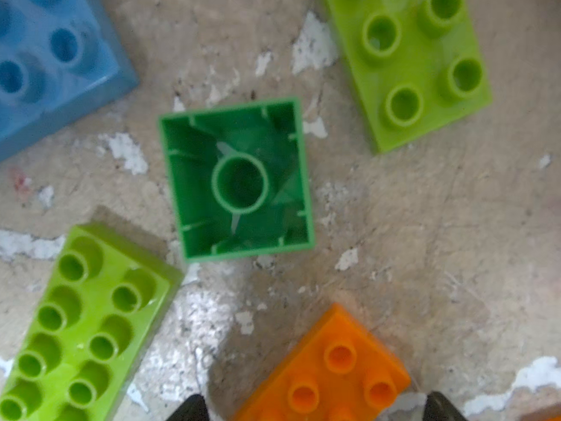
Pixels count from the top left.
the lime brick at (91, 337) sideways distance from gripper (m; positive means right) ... -0.063
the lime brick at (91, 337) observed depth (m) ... 0.081
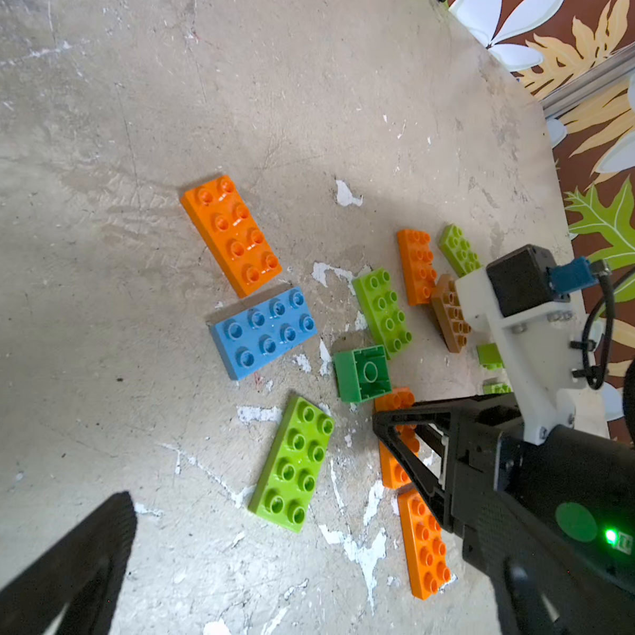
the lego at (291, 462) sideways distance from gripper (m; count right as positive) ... -0.011
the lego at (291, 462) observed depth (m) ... 0.203
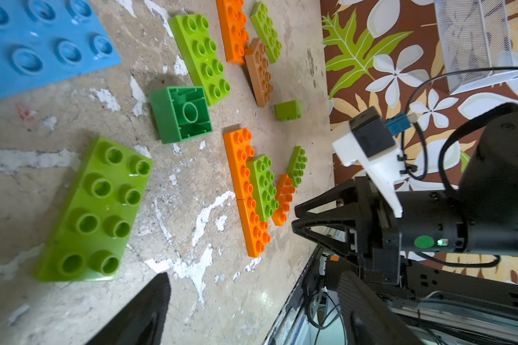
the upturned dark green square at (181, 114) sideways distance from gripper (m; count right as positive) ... -0.049
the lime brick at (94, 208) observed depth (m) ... 0.104
